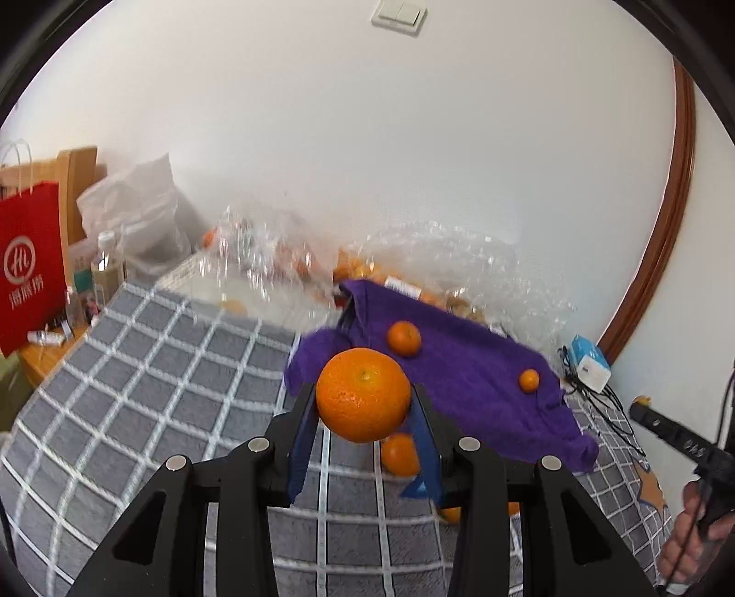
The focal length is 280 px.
Q: The big orange at pixel <363, 390>: which way does the checked grey cloth at pixel <169, 376> have to move to get there, right or left?
A: Right
Q: Is the big orange at pixel <363, 390> at a smaller or larger distance from the camera than the checked grey cloth at pixel <169, 376>? Say closer or farther.
A: Closer
Q: Does the big orange at pixel <363, 390> have a width smaller than 1.6 centimeters? Reply YES or NO.
A: NO
